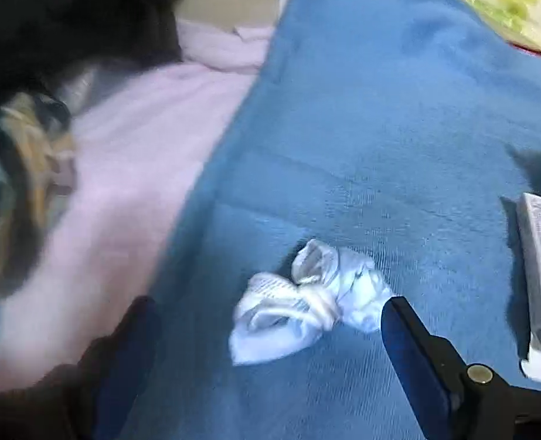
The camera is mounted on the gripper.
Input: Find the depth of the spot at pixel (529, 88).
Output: Approximately 14.0in.
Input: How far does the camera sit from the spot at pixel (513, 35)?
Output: Approximately 19.5in.
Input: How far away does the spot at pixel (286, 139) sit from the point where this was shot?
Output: Approximately 10.6in.
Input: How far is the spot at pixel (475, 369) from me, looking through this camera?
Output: Approximately 2.9in.
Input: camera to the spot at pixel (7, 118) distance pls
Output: Approximately 8.9in.
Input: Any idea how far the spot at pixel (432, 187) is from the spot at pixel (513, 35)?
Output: Approximately 21.2in.
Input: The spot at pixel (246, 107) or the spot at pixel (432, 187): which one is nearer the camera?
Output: The spot at pixel (432, 187).
